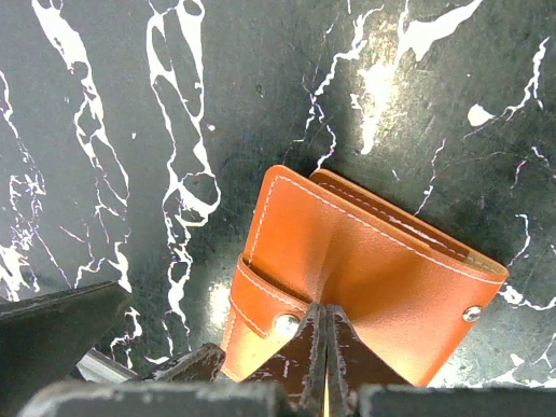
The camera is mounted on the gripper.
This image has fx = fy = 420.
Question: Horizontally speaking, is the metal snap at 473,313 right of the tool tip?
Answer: Yes.

